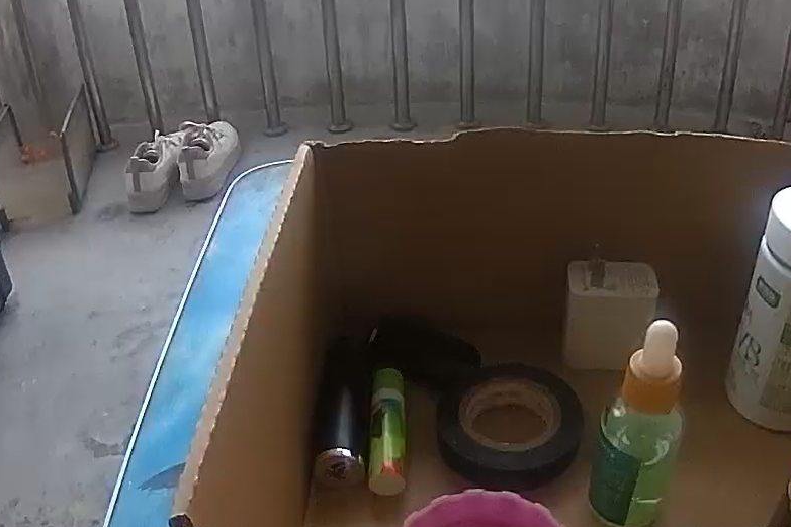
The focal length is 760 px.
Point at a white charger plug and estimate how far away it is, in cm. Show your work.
Position in the image: (612, 314)
Edges: (607, 370), (614, 261)
Apparent span = √((614 − 607)² + (370 − 261)²) = 109 px
Real span ≈ 5.4 cm
Depth = focal length × real span ÷ apparent span = 760 × 5.4 ÷ 109 = 37.7 cm
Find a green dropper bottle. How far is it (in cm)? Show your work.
Position in the image: (637, 443)
Edges: (604, 414), (682, 435)
Apparent span = √((682 − 604)² + (435 − 414)²) = 81 px
Real span ≈ 3.1 cm
Depth = focal length × real span ÷ apparent span = 760 × 3.1 ÷ 81 = 29.1 cm
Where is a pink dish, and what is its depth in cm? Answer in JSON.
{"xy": [484, 514], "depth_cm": 27.0}
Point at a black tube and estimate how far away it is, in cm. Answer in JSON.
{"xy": [342, 423], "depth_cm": 32.8}
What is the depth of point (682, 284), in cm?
36.9
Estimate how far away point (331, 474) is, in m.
0.319
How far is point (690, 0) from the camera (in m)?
1.556
